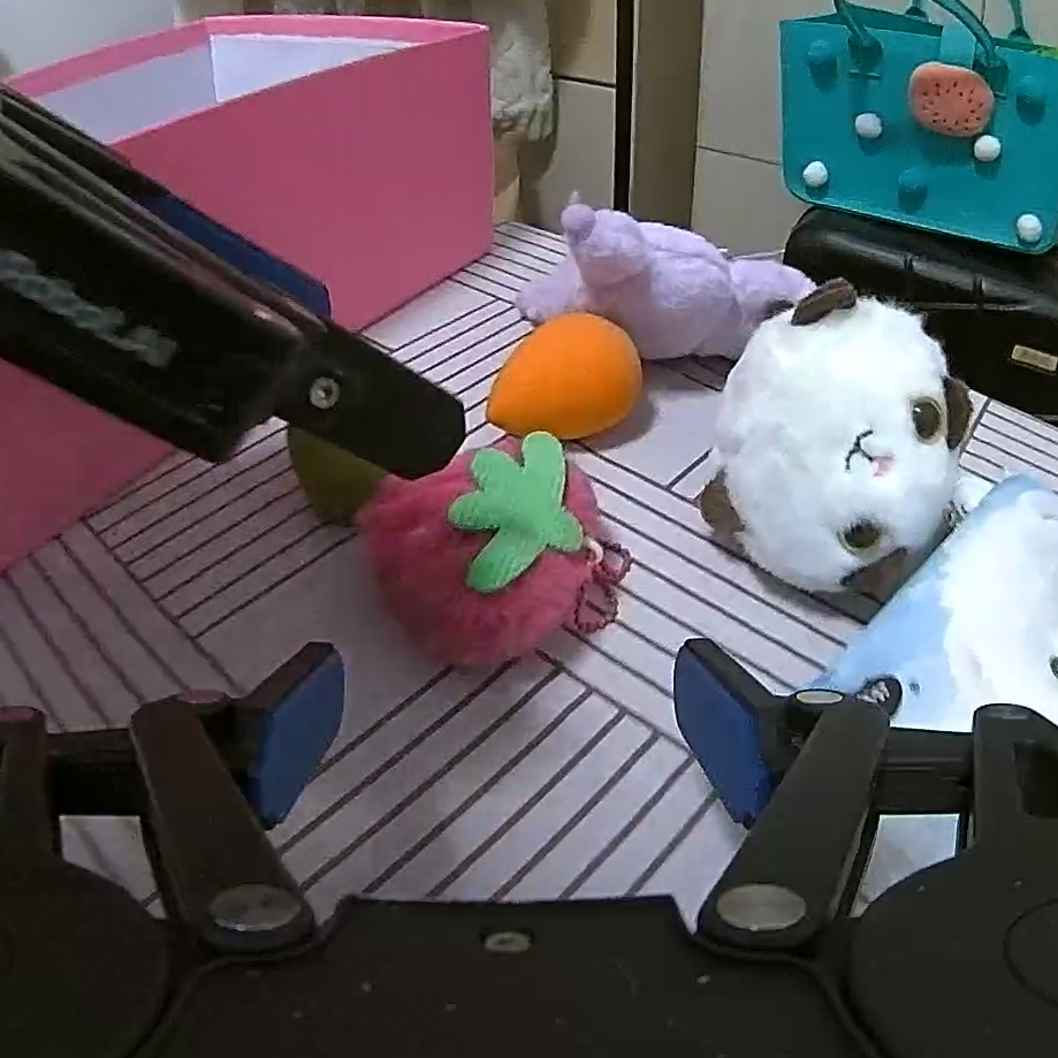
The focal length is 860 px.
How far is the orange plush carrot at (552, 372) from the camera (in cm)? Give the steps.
Real size ≈ 4.5 cm
Edges: (500, 367), (643, 383)
Size in pixels = √((643 - 500)² + (383 - 367)²) = 144 px
Distance = focal length · real size / size in pixels = 860 · 4.5 / 144 = 26.9 cm
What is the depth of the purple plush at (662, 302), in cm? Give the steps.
Real size ≈ 4.5 cm
Edges: (646, 359), (685, 229)
Size in pixels = √((685 - 646)² + (359 - 229)²) = 136 px
Distance = focal length · real size / size in pixels = 860 · 4.5 / 136 = 28.5 cm
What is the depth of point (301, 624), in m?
0.219
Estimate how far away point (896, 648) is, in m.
0.166
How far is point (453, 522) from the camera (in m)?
0.196
